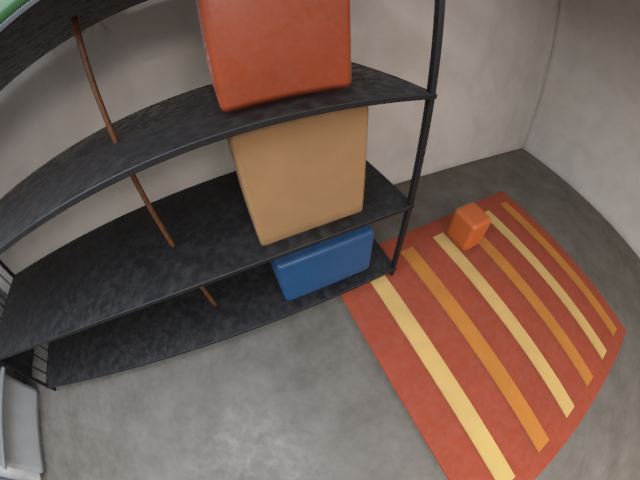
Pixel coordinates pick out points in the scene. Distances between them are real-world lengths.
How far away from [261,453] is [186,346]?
792 mm

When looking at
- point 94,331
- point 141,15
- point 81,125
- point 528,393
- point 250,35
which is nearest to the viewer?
point 250,35

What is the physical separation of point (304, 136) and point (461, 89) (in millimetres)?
2070

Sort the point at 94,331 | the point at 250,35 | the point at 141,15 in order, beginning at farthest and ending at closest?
the point at 94,331, the point at 141,15, the point at 250,35

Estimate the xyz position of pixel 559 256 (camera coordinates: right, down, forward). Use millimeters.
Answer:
(2270, 156, 1749)

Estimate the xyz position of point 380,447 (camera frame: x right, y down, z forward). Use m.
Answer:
(0.325, 1.116, 1.075)

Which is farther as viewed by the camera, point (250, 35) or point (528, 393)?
point (528, 393)

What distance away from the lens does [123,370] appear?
49.89 inches

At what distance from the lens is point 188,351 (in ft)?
4.59

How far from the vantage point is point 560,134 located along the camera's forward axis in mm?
2400

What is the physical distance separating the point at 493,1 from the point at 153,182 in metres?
3.26

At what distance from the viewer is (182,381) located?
52.94 inches

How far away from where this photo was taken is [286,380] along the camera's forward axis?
137.1cm

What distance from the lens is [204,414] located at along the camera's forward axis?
121.3 centimetres

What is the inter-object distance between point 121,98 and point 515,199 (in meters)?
3.55

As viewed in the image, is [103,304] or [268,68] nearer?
[268,68]

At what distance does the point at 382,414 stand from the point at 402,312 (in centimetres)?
66.1

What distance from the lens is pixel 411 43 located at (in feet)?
4.88

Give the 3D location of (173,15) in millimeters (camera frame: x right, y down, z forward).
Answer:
(-766, -1173, 856)

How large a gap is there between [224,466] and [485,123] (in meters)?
3.86

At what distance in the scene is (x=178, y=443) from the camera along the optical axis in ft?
3.51

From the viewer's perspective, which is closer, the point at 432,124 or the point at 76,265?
the point at 76,265

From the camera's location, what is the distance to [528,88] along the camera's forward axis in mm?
2265
